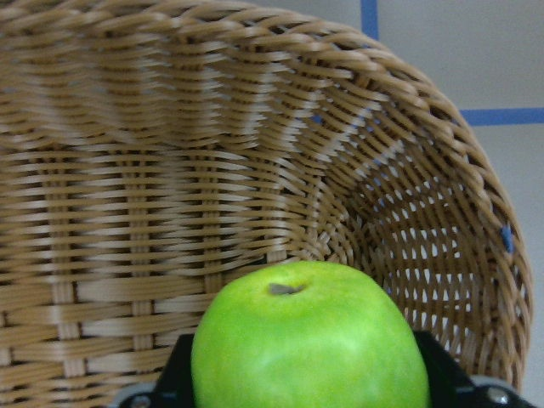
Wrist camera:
Query: Looking at this photo, what's the depth of the surface at 353,278? [millimeters]
Result: around 148 mm
Query: Work out how much farther the surface at 57,375 lies from the camera than the surface at 314,354 does. [millimeters]
Result: around 57 mm
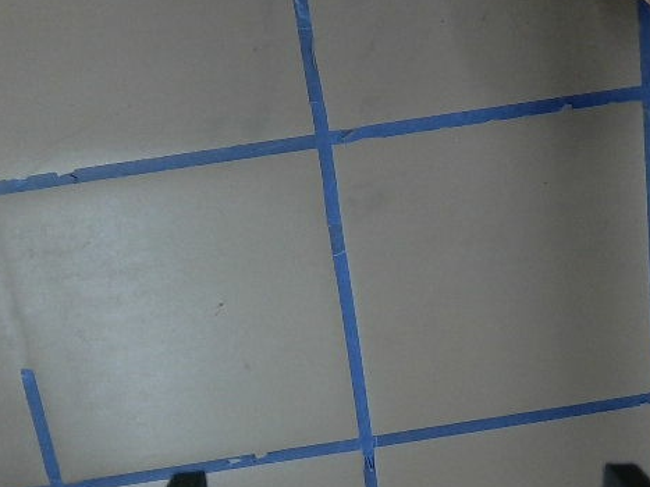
Query: Looking at this photo, what's the depth of the surface at 11,348? [millimeters]
Result: around 492 mm
